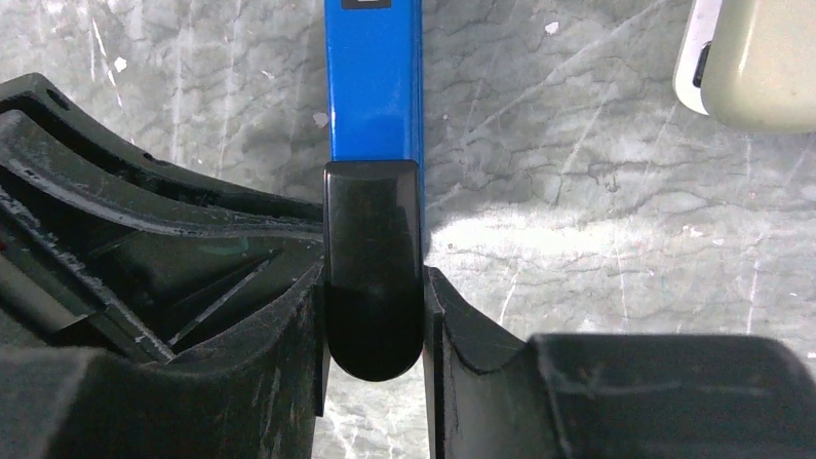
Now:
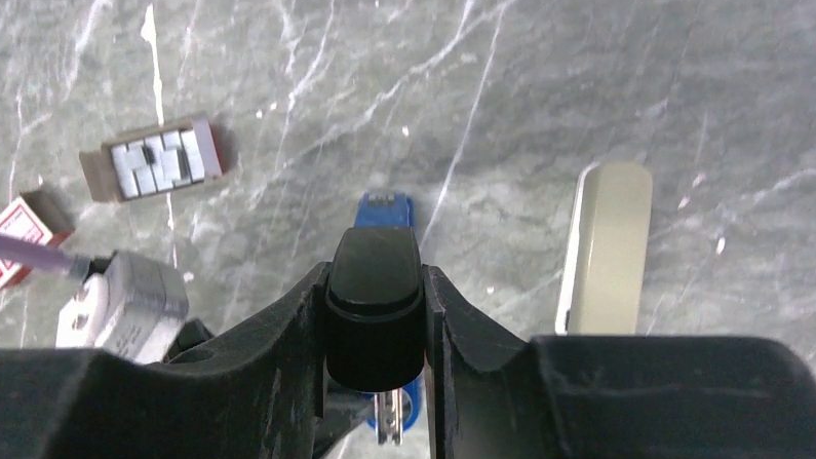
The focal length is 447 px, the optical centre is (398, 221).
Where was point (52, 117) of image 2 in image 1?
out of view
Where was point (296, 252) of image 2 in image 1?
[241, 2]
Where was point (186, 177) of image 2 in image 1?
out of view
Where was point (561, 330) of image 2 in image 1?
[687, 88]
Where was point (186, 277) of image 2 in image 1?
[118, 66]
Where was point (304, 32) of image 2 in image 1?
out of view
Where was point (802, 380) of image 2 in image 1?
on the gripper
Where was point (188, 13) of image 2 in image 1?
out of view
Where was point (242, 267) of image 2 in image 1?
[178, 39]
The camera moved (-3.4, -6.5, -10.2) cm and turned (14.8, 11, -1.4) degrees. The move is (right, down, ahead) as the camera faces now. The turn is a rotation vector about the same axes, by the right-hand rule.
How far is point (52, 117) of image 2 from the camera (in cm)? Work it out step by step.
Same point in image 1: out of view, so can't triangulate
Estimated depth: about 30.4 cm
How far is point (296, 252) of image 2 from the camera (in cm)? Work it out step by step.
Same point in image 1: (241, 2)
Lens distortion: small
Without the rotation = (241, 2) rotated by (-14.8, -11, 1.4) degrees = (160, 115)
Disparity in y = 115 - 252 = -137 px
Pixels from centre = 115 - 221 = -106 px
Depth = (focal length * move down - pixels from centre * move ahead) / disparity = (447 * (-6.5) - (-106) * (-10.2)) / (-137) = (-2905.5 - 1081.2) / (-137) = -3986.7 / (-137) = 29.1 cm
